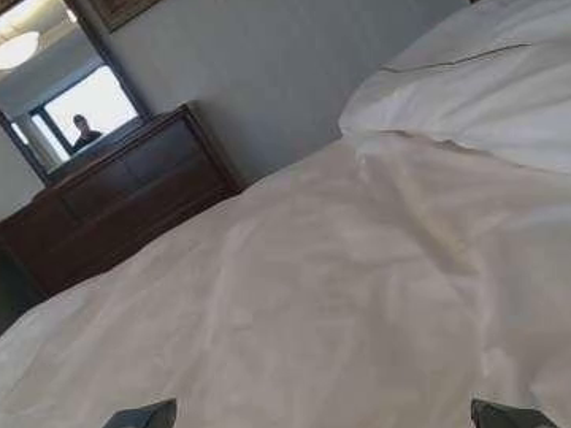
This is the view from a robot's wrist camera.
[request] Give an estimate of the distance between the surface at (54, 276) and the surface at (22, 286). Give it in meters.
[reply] 0.35 metres
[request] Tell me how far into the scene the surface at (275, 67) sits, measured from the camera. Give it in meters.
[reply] 3.44 metres
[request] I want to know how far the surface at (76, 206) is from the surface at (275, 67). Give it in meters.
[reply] 1.28 metres
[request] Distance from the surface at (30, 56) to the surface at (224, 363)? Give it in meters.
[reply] 3.14 metres
